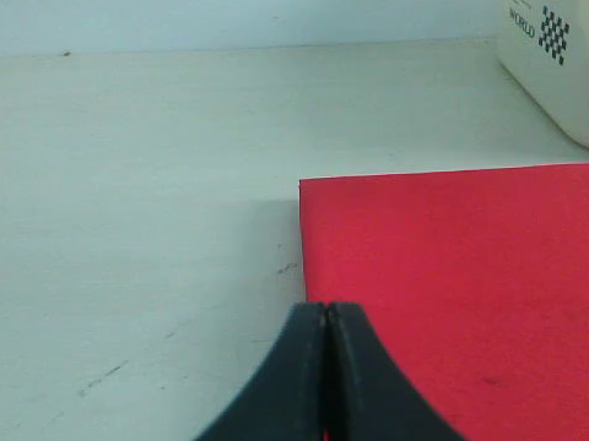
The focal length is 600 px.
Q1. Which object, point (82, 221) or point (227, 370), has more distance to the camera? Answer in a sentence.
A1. Between point (82, 221) and point (227, 370), the one lying at greater depth is point (82, 221).

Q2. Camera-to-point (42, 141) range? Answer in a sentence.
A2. Seen from the camera, point (42, 141) lies at a depth of 20.3 inches.

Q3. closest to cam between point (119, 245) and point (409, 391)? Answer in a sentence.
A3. Comparing how far point (119, 245) and point (409, 391) are from the camera, the nearer is point (409, 391).

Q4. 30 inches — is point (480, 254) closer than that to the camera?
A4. Yes

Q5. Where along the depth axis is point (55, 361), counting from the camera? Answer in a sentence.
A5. The z-distance from the camera to point (55, 361) is 13.2 inches.

